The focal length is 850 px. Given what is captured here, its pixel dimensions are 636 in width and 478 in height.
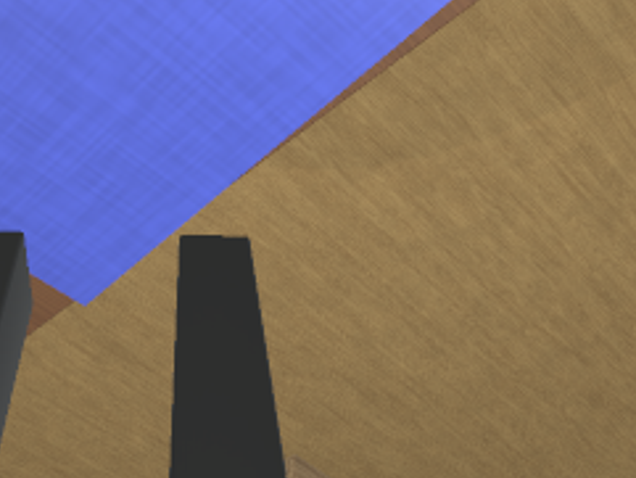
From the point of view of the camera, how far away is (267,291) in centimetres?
176.5

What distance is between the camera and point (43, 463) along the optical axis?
2.080 metres

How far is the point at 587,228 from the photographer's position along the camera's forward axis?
1744 mm

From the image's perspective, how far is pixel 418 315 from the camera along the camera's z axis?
1860mm

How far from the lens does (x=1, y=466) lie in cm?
207.1
